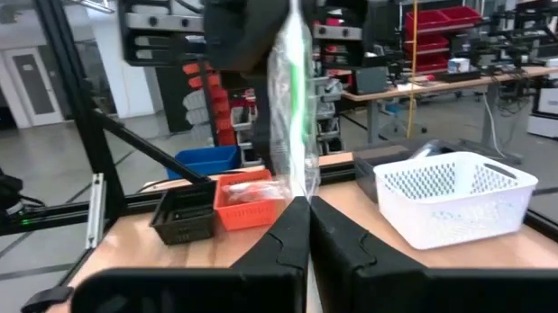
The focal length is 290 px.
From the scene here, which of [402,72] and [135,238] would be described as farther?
[402,72]

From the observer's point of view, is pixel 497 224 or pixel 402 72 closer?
pixel 497 224

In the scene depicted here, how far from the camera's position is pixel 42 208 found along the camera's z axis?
66.0 centimetres

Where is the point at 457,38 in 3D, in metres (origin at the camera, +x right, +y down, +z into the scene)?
(2.195, -1.459, 3.558)

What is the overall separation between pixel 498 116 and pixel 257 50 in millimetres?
3212

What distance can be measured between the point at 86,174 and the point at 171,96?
1.372 meters

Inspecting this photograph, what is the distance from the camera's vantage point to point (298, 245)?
67mm

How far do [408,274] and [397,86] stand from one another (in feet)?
7.970

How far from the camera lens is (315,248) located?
0.086m

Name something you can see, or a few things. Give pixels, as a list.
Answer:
- toothbrush [292,102]

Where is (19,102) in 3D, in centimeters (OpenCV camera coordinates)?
(-401.1, -84.3, 442.3)

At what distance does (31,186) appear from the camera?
295.7 centimetres

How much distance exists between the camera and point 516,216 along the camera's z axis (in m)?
0.416

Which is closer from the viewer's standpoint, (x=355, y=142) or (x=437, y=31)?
(x=355, y=142)

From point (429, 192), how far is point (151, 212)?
57.6 centimetres

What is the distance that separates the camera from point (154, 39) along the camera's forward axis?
0.196 m

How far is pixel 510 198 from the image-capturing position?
15.78 inches

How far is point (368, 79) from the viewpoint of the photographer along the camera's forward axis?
2.133 m
